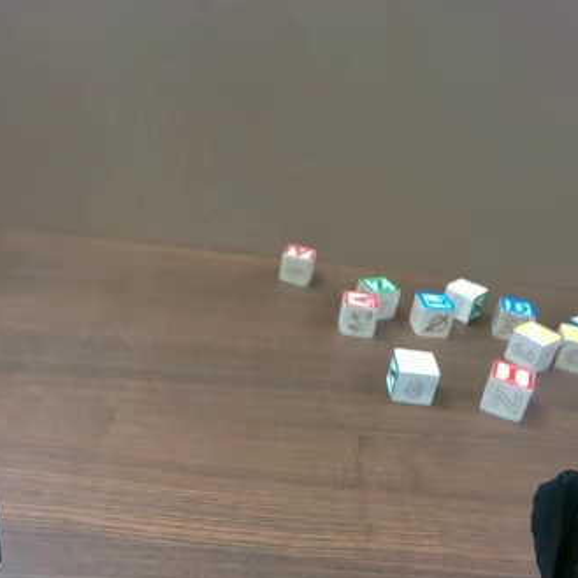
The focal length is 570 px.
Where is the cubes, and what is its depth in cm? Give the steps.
Position in the image: (415, 375)
Opposite edges: (387, 373), (439, 381)
Apparent size = √((439 - 387)² + (381 - 373)²) = 53 px
Physical size ≈ 3.8 cm
Depth = focal length · physical size / apparent size = 570 · 3.8 / 53 = 40.9 cm
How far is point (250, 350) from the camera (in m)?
0.46
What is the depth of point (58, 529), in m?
0.29
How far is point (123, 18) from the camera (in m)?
0.53
